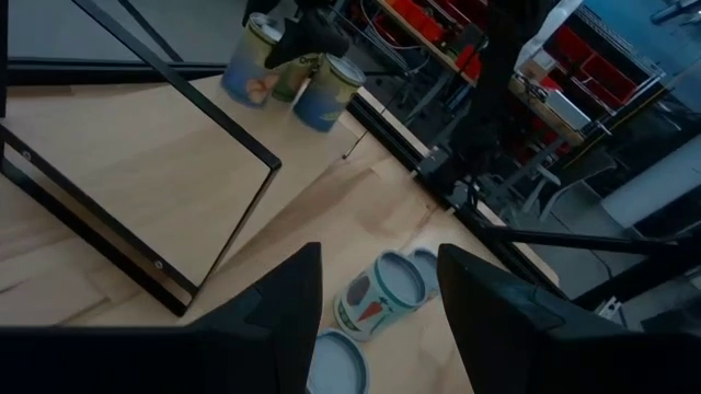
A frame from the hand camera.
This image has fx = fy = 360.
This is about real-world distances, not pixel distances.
A straight line from point column 564, row 132 to point column 272, row 79 would be two hundred ninety-four centimetres long.
From the viewpoint of this photo, point column 642, row 102 is three hundred twenty-seven centimetres away.
Of point column 89, row 229 and point column 334, row 68, the shallower in depth is point column 89, row 229.
Point column 564, row 132 lies at roughly two hundred seventy-eight centimetres from the camera.
The distance from the camera to point column 490, row 290 is eight centimetres.
The straight-line distance between point column 89, row 229 and point column 642, row 102 is four hundred twenty-seven centimetres.
Measured from the camera, point column 147, row 319 is twenty-eight centimetres away.
The image puts point column 272, row 79 at a depth of forty-seven centimetres.
